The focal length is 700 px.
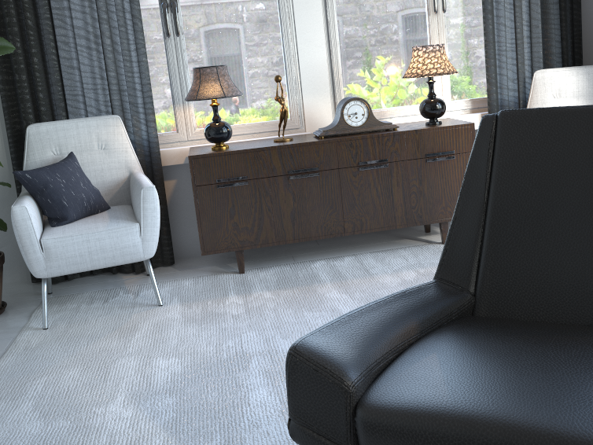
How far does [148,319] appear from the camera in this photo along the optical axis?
116 inches

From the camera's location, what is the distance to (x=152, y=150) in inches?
140

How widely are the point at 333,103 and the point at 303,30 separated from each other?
0.42 metres

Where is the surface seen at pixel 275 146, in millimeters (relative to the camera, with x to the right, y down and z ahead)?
(-98, -359, 3284)

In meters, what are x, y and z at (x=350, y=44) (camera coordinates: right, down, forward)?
(0.29, -0.97, 3.73)

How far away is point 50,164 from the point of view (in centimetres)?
316

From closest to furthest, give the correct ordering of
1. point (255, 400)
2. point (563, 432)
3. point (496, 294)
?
1. point (563, 432)
2. point (496, 294)
3. point (255, 400)

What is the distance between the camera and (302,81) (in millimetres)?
3720

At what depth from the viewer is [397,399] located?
1293 mm

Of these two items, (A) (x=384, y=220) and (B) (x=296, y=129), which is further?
(B) (x=296, y=129)

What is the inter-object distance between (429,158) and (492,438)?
235cm

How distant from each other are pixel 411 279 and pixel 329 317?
52 cm

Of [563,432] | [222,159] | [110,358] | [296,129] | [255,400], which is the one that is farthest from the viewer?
[296,129]

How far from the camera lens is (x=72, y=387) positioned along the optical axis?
7.80 feet

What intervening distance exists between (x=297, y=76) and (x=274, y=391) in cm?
202

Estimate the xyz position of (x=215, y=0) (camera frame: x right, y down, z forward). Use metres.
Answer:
(-0.42, -1.16, 3.60)

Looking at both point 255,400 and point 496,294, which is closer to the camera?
point 496,294

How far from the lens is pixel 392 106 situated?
12.6 feet

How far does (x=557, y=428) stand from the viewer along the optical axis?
113cm

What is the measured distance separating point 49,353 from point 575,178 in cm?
201

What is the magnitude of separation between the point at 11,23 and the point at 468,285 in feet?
8.71

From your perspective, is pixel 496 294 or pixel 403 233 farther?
pixel 403 233

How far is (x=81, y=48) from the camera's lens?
3.42 metres
